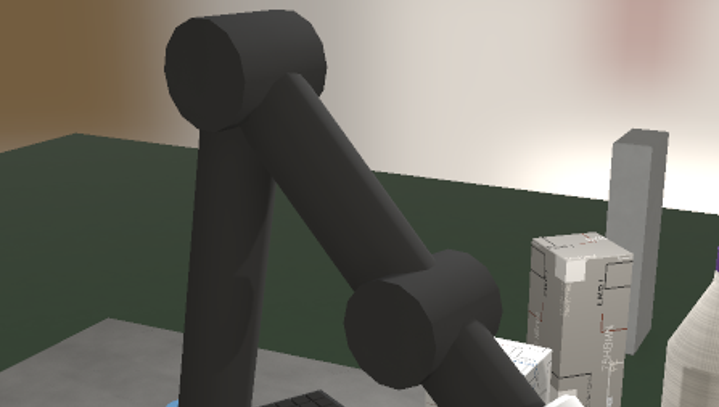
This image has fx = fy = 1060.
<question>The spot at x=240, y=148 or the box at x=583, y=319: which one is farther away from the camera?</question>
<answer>That's the box at x=583, y=319.</answer>
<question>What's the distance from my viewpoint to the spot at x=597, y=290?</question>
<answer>It's 100.9 cm away.</answer>
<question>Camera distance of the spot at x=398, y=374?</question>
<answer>About 48.4 cm from the camera.</answer>
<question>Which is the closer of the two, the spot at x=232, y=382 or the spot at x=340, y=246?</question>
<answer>the spot at x=340, y=246</answer>
